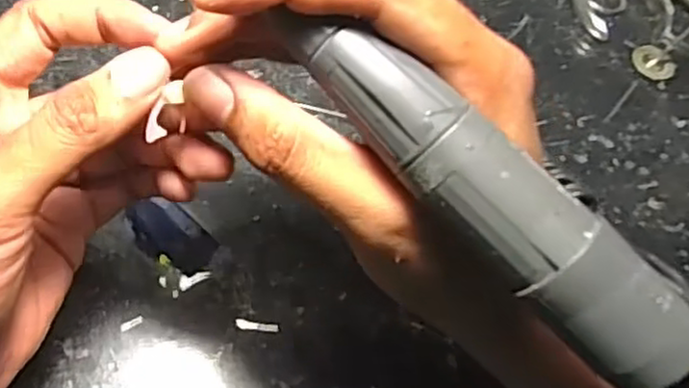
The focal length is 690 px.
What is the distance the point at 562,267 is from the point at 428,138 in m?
0.04

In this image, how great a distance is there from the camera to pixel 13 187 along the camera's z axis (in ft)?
0.56

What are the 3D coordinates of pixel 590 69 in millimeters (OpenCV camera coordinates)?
(129, -69, 403)

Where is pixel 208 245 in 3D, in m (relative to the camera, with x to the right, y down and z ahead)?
(-0.061, 0.023, 0.306)

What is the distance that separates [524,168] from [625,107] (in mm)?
245

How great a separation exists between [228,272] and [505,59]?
0.533ft

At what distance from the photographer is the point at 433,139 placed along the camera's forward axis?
0.17m

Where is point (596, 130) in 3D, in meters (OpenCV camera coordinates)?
(0.124, -0.035, 0.384)

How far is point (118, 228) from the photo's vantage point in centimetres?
30.0

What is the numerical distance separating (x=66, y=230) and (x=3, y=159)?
0.06 meters

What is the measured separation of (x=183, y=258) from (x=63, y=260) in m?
0.08

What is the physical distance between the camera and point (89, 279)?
0.946ft

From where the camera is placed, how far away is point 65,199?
0.22 meters

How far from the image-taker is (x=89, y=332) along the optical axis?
0.28m

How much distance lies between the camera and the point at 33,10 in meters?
0.20

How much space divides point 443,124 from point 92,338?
18.2cm

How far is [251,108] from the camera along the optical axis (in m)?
0.18

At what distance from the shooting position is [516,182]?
17.5 centimetres
